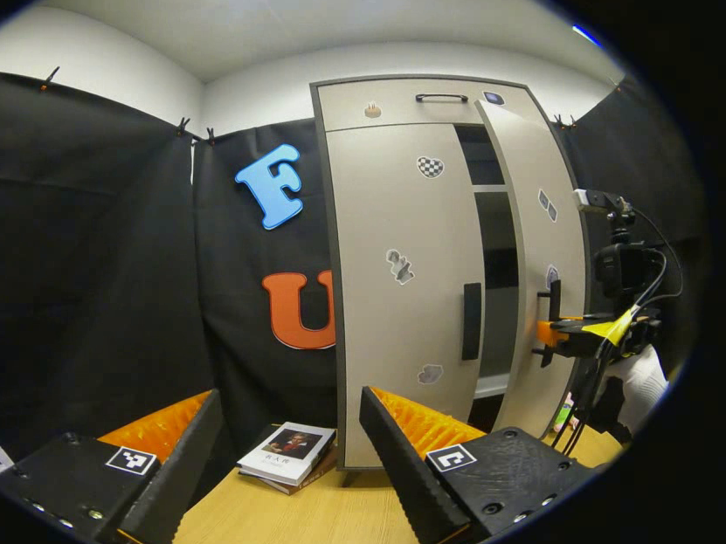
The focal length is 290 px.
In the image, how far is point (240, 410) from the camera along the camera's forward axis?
92.9 centimetres

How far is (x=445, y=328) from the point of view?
46.0cm

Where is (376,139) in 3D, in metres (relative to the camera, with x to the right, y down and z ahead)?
(0.038, -0.269, 0.455)

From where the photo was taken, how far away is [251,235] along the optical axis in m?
0.952

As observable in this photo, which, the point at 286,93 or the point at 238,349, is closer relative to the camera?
the point at 238,349

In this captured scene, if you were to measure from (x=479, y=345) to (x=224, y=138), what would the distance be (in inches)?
46.71

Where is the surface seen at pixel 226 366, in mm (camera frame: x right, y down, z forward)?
(-509, 424, 931)

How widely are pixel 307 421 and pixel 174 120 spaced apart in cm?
187.2

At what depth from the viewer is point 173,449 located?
0.067 meters

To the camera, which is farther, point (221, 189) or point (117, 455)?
point (221, 189)

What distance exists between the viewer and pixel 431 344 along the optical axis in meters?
0.462

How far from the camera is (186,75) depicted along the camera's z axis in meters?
1.122

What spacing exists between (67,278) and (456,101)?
1023 millimetres

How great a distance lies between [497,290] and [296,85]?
1.552m

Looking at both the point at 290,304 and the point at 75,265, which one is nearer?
the point at 75,265

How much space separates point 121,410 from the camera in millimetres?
475

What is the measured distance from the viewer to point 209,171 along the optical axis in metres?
0.922
